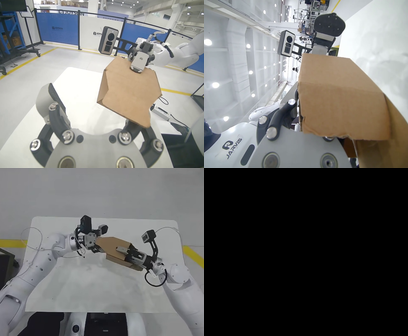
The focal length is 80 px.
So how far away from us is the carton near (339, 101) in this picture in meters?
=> 0.06
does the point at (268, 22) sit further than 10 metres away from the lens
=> No
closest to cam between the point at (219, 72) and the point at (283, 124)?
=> point at (283, 124)
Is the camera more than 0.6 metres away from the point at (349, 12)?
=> Yes
